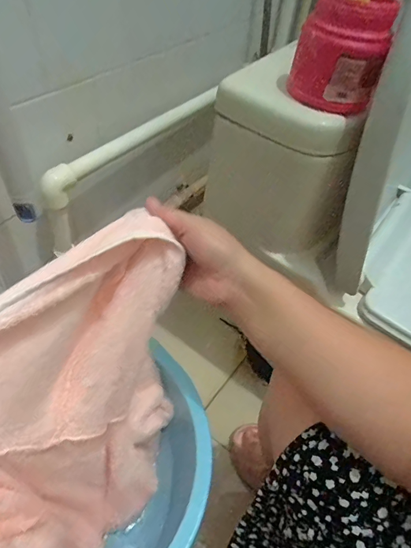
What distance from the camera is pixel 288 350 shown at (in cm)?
35.4

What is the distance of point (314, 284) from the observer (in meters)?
0.594

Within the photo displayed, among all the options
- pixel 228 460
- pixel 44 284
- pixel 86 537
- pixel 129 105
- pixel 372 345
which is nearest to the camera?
pixel 44 284

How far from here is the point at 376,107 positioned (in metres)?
0.458

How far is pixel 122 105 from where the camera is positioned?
2.225 feet

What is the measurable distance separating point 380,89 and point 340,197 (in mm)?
144

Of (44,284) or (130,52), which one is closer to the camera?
(44,284)

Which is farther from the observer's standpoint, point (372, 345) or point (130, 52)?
point (130, 52)

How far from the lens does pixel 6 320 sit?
0.285 meters

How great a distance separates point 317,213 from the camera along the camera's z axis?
0.543m

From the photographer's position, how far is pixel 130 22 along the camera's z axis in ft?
1.958

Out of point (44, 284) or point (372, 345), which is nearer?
point (44, 284)

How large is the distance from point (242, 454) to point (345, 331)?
548 mm

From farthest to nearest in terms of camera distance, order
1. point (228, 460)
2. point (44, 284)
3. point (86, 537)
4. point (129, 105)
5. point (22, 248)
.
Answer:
point (228, 460)
point (129, 105)
point (22, 248)
point (86, 537)
point (44, 284)

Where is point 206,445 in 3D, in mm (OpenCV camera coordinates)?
(2, 207, 468)

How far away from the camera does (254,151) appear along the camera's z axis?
51.6cm

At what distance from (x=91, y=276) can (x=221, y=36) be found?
2.759 ft

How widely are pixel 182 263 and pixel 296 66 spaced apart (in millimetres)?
287

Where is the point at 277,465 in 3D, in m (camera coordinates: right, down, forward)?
(0.077, 0.204, 0.413)

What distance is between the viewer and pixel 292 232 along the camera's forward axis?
0.582 m

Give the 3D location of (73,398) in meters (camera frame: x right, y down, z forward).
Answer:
(-0.129, 0.122, 0.380)

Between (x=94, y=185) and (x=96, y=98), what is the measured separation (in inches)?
6.14
